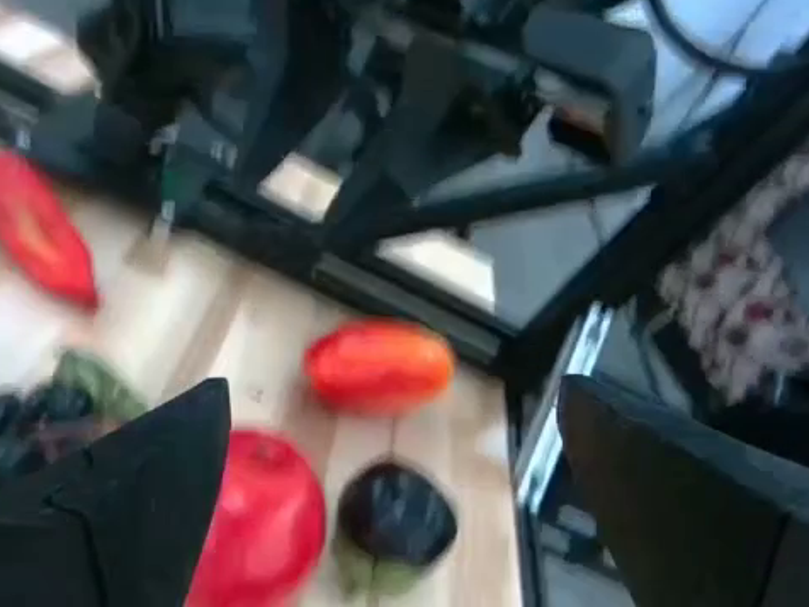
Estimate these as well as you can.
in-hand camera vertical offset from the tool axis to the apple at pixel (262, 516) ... 0.103 meters down.
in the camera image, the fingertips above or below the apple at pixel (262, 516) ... Above.
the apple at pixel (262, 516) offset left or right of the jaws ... 0.044 meters left.
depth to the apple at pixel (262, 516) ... 0.226 meters.
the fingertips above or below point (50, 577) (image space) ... Above.
